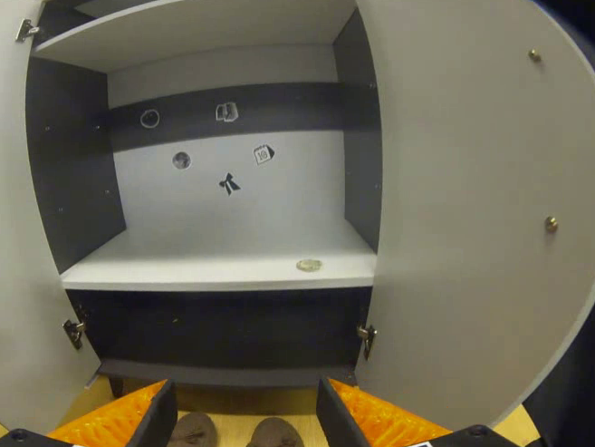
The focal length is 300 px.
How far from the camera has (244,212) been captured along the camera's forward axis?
0.605 meters

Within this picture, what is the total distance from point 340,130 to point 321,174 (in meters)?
0.115

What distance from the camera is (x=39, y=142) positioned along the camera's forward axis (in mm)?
292

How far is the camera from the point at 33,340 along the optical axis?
0.233 meters

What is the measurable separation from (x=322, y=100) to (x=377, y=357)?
0.531 metres

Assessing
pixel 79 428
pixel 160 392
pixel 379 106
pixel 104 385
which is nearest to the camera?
pixel 79 428

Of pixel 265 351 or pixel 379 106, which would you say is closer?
pixel 379 106

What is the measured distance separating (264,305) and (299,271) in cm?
28.6

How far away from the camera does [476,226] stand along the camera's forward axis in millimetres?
175

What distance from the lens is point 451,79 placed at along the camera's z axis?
17.3 cm

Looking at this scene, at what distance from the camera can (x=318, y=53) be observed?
1.692ft

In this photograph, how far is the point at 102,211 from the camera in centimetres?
49.5

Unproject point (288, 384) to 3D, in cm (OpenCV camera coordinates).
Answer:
(-0.4, 28.1, 38.4)

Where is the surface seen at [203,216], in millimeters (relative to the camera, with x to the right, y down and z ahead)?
(-201, -21, 599)

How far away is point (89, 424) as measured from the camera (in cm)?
6.3

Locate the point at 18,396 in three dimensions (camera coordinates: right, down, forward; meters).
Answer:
(-0.336, 0.233, 0.162)

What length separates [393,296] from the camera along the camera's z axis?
0.311 metres

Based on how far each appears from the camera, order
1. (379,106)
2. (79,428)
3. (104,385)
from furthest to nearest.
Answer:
(104,385) > (379,106) > (79,428)

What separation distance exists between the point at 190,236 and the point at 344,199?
0.334 metres

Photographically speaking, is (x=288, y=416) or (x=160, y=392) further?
(x=288, y=416)

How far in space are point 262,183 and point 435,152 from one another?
1.363 feet

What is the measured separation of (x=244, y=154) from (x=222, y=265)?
11.17 inches

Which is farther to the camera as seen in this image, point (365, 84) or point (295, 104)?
point (295, 104)
